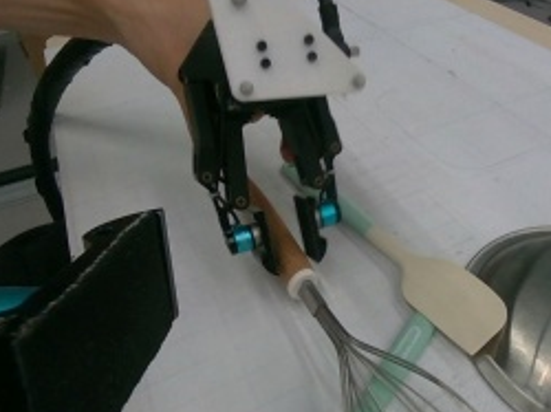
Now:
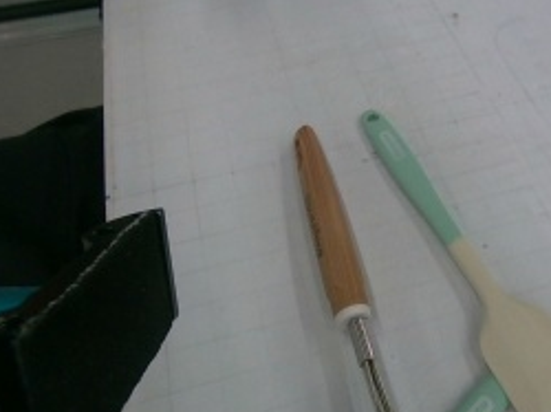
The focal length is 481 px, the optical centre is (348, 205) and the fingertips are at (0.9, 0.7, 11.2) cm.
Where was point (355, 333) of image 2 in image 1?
[306, 294]
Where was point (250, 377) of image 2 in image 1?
[221, 357]
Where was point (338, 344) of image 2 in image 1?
[294, 317]
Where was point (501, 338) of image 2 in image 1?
[418, 284]
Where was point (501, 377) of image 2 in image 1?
[424, 311]
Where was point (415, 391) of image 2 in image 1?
[361, 336]
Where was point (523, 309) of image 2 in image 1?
[432, 263]
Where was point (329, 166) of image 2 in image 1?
[263, 199]
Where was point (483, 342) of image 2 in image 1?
[405, 291]
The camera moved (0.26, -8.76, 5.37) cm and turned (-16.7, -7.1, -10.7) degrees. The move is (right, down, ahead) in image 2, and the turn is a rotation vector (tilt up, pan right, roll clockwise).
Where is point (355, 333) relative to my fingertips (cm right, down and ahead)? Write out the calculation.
Same point in image 1: (306, 294)
Lens distortion: small
Without the rotation = (306, 294) rotated by (16.7, 7.1, 10.7) degrees = (363, 150)
Disparity in y = 150 − 333 = -183 px
Pixels from centre = 150 − 205 = -55 px
Depth = (focal length × move down − pixels from centre × move ahead) ÷ disparity = (481 × (-8.76) − (-55) × 5.37) ÷ (-183) = (-4213.56 − (-295.35)) ÷ (-183) = -3918.21 ÷ (-183) = 21.4 cm
Right of the camera = (x − centre x) × depth ÷ focal length = (355 − 348) × 21.4 ÷ 481 = 0.3 cm
Down from the camera = (y − centre y) × depth ÷ focal length = (333 − 205) × 21.4 ÷ 481 = 5.7 cm
From the fingertips = (right, down, depth) − fingertips = (0.3, 5.7, 21.4) − (0.9, 0.7, 11.2) = (-0.6, 5.0, 10.2) cm
Between the fingers? no
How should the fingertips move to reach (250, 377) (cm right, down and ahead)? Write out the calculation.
Same point in image 1: (221, 357)
Lens distortion: small
Without the rotation = (221, 357) rotated by (16.7, 7.1, 10.7) degrees = (275, 192)
Disparity in y = 192 − 377 = -185 px
Pixels from centre = 192 − 205 = -13 px
Depth = (focal length × move down − pixels from centre × move ahead) ÷ disparity = (481 × (-8.76) − (-13) × 5.37) ÷ (-185) = (-4213.56 − (-69.81)) ÷ (-185) = -4143.75 ÷ (-185) = 22.4 cm
Right of the camera = (x − centre x) × depth ÷ focal length = (250 − 348) × 22.4 ÷ 481 = -4.6 cm
Down from the camera = (y − centre y) × depth ÷ focal length = (377 − 205) × 22.4 ÷ 481 = 8.0 cm
From the fingertips = (right, down, depth) − fingertips = (-4.6, 8.0, 22.4) − (0.9, 0.7, 11.2) = (-5.5, 7.3, 11.2) cm
Between the fingers? no
